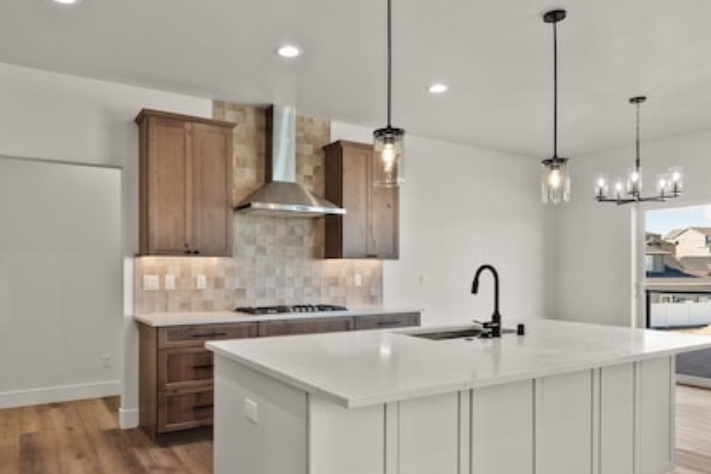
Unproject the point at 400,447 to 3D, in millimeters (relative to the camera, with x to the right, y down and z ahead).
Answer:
(161, 767, 1897)

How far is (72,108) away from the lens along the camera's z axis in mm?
3932

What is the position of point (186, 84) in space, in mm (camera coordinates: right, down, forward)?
(-1321, -1179, 4162)

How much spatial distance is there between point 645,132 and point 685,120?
0.47m

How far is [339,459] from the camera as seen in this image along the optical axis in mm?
1760

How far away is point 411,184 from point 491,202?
123cm

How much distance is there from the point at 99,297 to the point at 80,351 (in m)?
0.55

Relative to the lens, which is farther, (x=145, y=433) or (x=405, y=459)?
(x=145, y=433)

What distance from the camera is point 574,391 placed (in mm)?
2489

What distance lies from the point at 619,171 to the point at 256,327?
4.83 meters

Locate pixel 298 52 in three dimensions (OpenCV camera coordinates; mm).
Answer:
(-395, -1221, 3651)

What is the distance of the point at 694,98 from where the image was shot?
15.6 ft

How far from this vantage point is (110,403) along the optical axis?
186 inches

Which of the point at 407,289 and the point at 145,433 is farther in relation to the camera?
the point at 407,289

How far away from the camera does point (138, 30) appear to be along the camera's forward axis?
128 inches

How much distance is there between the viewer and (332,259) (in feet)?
16.8

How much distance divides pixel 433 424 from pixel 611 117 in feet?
14.2

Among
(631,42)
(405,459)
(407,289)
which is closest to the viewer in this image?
(405,459)

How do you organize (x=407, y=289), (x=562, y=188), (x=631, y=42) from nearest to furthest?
(x=562, y=188) < (x=631, y=42) < (x=407, y=289)

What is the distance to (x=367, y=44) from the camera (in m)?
3.54

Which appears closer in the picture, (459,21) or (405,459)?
(405,459)

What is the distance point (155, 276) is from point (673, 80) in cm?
427

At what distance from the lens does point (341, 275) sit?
5231 millimetres
